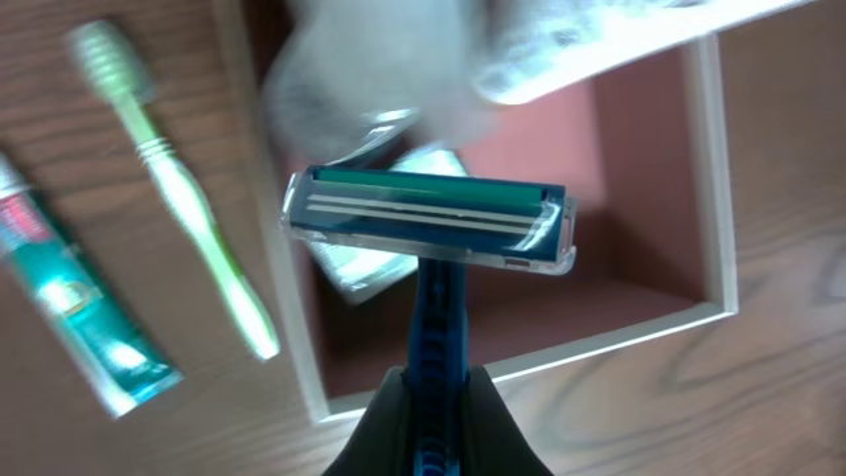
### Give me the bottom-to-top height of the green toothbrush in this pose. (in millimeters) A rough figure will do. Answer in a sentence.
It stands 18 millimeters high.

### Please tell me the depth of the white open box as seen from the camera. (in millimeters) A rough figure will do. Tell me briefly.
Close to 234 millimeters.

